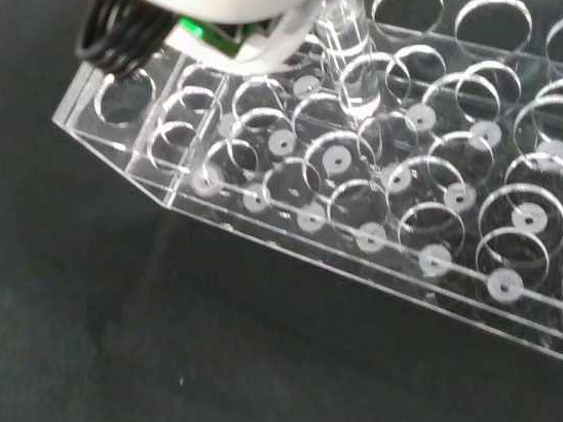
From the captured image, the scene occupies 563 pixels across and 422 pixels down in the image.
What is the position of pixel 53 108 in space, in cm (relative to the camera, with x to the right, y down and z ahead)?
(-10.2, -4.6, 28.6)

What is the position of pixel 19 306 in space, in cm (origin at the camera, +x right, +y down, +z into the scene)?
(-10.6, 3.9, 25.7)

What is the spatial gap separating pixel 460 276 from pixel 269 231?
0.235 feet

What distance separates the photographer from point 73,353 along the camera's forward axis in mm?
243

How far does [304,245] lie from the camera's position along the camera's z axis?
23.3 centimetres

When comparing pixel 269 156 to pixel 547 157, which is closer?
pixel 547 157

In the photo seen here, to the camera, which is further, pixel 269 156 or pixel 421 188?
pixel 269 156

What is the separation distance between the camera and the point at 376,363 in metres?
0.212

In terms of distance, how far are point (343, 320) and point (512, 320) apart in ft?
0.182

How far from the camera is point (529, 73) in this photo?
23.1 centimetres

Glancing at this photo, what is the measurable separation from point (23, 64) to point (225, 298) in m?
0.157

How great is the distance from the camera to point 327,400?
21.2cm

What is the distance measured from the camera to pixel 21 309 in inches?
10.07

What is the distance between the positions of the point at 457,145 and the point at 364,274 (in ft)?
0.191

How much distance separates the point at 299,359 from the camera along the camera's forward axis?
219 mm

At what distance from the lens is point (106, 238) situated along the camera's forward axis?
257 millimetres
